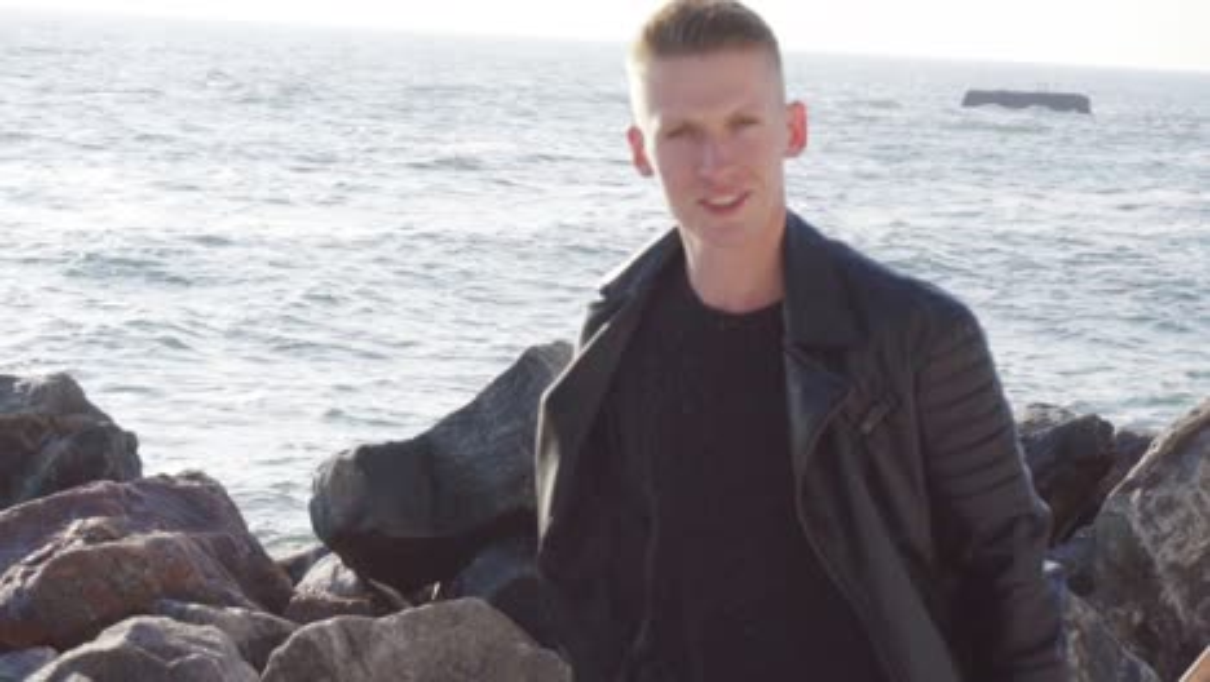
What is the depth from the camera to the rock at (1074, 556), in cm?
759.2
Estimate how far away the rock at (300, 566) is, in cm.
969.5
